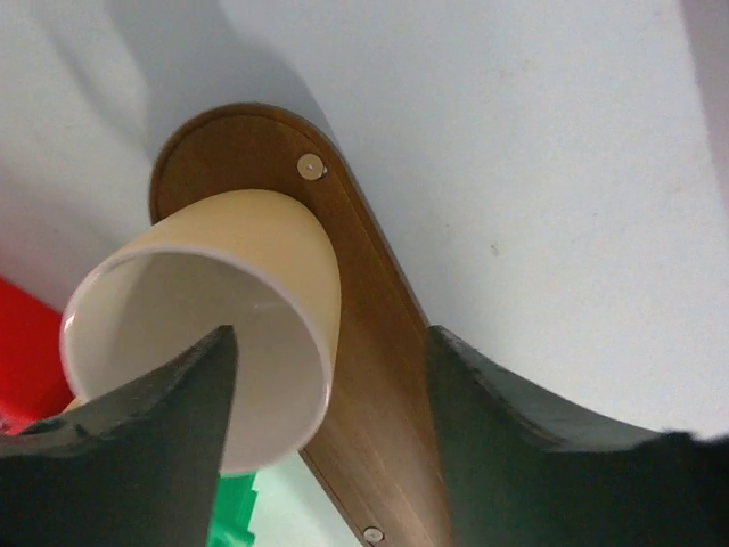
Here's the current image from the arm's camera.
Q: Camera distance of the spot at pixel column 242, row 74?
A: Around 0.227 m.
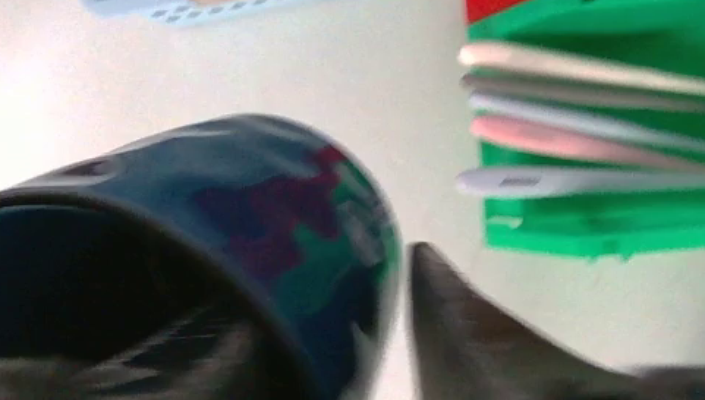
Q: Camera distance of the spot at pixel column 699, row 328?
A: Around 0.343 m.
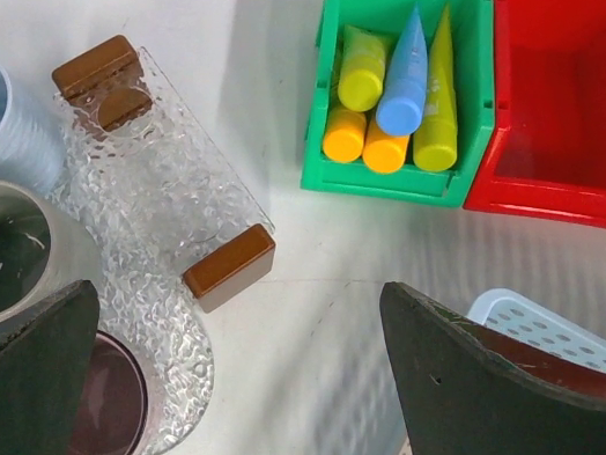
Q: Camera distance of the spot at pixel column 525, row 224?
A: Around 0.416 m.
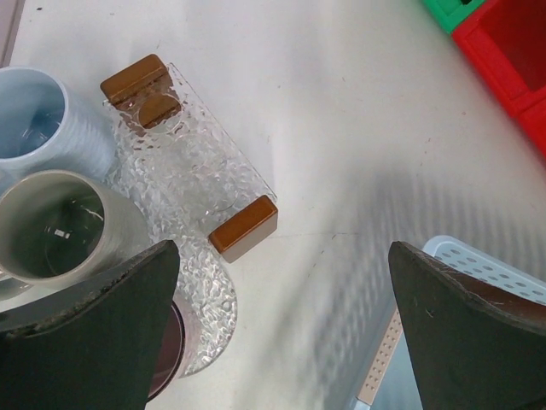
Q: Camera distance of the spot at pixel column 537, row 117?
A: Around 0.366 m.
